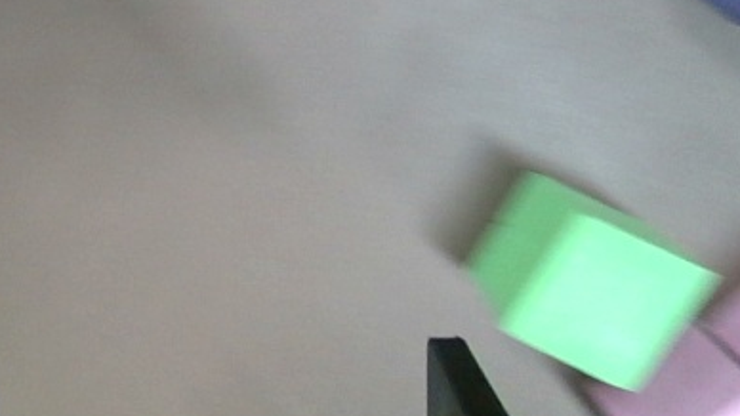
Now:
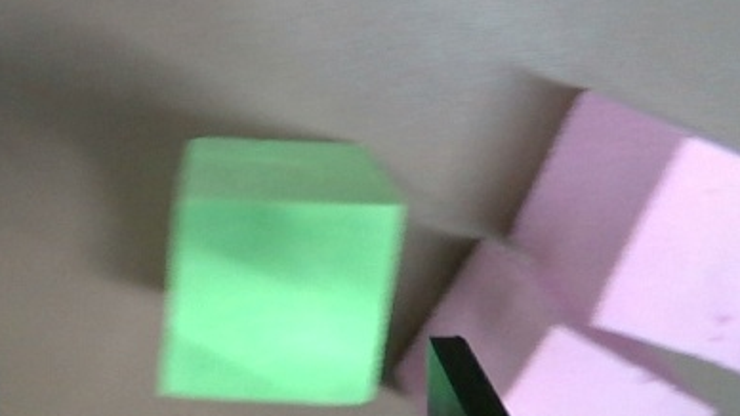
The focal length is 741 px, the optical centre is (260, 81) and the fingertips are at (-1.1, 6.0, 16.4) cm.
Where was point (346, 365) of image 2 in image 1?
[626, 361]
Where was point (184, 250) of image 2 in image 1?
[565, 242]
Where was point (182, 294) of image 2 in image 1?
[549, 270]
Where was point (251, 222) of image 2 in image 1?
[614, 243]
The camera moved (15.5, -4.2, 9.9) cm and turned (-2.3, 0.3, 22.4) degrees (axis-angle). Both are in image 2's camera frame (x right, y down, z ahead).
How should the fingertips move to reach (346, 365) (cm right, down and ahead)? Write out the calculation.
Match in image 1: (626, 361)
Lens distortion: small
Without the rotation = (626, 361) rotated by (2.3, -0.3, -22.4) degrees = (690, 171)
Parallax in x = 690 - 346 = 344 px
Pixels from centre = 690 - 260 = 430 px
Depth = (focal length × move right - pixels from centre × move ahead) / parallax = (741 × 15.5 - 430 × 9.9) / 344 = (11485.5 - 4257) / 344 = 7228.5 / 344 = 21.0 cm
Right of the camera = (x - centre x) × depth / focal length = (346 - 260) × 21.0 / 741 = 2.4 cm
Down from the camera = (y - centre y) × depth / focal length = (365 - 81) × 21.0 / 741 = 8.0 cm
From the fingertips = (right, down, depth) - fingertips = (2.4, 8.0, 21.0) - (-1.1, 6.0, 16.4) = (3.5, 2.0, 4.6) cm
Is that point where the fingertips would close? no
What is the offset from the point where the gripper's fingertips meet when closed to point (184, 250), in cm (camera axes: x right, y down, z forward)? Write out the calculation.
Match in image 1: (565, 242)
Lens distortion: small
Without the rotation = (565, 242) rotated by (2.3, -0.3, -22.4) degrees = (592, 85)
Parallax in x = 592 - 184 = 408 px
Pixels from centre = 592 - 260 = 332 px
Depth = (focal length × move right - pixels from centre × move ahead) / parallax = (741 × 15.5 - 332 × 9.9) / 408 = (11485.5 - 3286.8) / 408 = 8198.7 / 408 = 20.1 cm
Right of the camera = (x - centre x) × depth / focal length = (184 - 260) × 20.1 / 741 = -2.1 cm
Down from the camera = (y - centre y) × depth / focal length = (250 - 81) × 20.1 / 741 = 4.6 cm
From the fingertips = (right, down, depth) - fingertips = (-2.1, 4.6, 20.1) - (-1.1, 6.0, 16.4) = (-1.0, -1.4, 3.7) cm
Is that point where the fingertips would close? no
